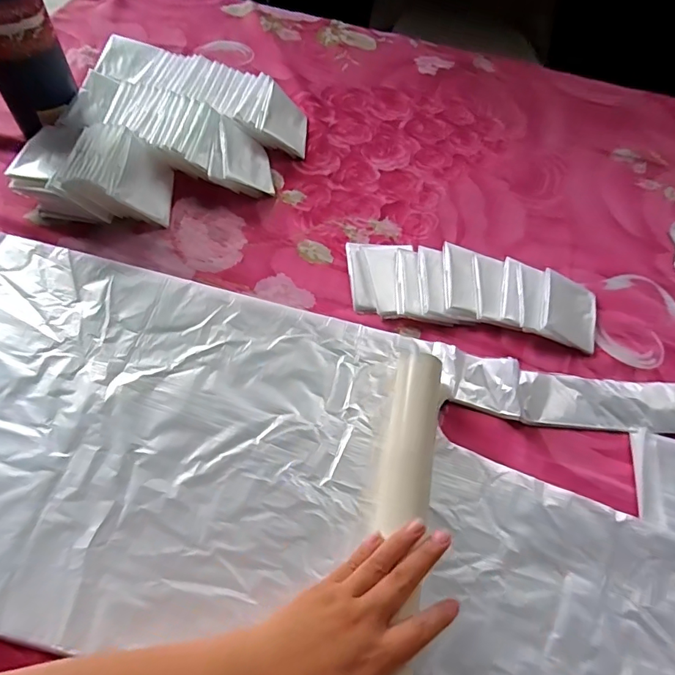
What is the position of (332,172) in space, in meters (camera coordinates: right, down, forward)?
(-0.006, -0.201, 0.562)

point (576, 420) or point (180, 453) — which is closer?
point (180, 453)

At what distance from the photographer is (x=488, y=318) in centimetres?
47.0

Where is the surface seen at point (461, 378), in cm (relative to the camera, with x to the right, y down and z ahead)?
(11.8, 3.9, 43.8)

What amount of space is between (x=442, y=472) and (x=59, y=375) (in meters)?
0.341

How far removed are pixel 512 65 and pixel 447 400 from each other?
0.587 meters

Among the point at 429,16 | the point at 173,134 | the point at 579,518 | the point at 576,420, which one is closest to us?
the point at 579,518

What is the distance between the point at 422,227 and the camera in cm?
53.8

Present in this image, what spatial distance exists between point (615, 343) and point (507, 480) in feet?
0.676

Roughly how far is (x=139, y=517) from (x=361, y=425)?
0.192 m

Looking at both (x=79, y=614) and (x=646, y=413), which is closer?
(x=79, y=614)

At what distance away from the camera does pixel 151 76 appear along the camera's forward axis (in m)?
0.541

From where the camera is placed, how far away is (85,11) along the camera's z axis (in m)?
0.659

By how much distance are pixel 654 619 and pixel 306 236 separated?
0.457 meters

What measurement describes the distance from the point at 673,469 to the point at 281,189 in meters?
0.483

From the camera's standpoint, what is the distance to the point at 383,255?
49.7 cm

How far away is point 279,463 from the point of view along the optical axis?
38.4 cm

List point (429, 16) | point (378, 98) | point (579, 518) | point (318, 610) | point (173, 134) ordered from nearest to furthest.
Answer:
point (318, 610)
point (579, 518)
point (173, 134)
point (378, 98)
point (429, 16)

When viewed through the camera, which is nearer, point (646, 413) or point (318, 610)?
point (318, 610)

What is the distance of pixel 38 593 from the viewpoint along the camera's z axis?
0.319 m

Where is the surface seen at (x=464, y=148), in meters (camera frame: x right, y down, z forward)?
(0.169, -0.251, 0.611)

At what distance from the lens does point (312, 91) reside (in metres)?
0.630

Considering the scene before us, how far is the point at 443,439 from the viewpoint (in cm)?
40.6
